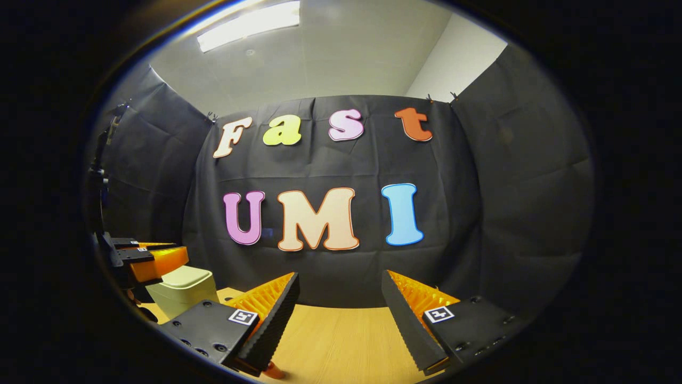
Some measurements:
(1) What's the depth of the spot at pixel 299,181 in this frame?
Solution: 737 millimetres.
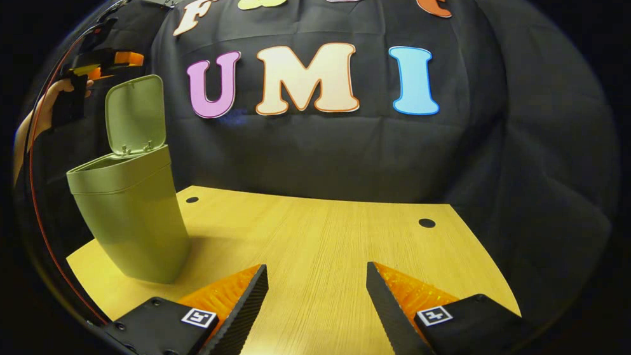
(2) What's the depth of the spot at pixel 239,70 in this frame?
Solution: 627 millimetres.
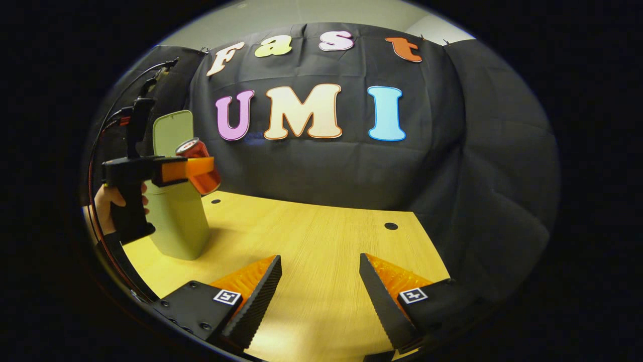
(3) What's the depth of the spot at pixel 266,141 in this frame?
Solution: 684 millimetres.
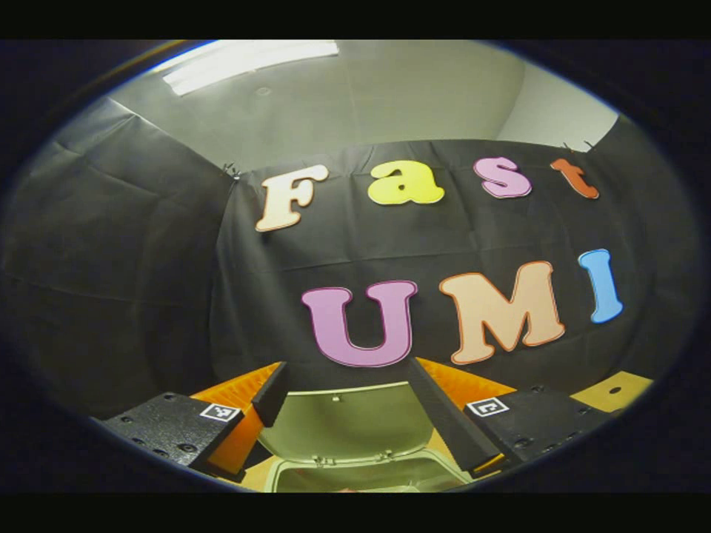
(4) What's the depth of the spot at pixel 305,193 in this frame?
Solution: 799 millimetres.
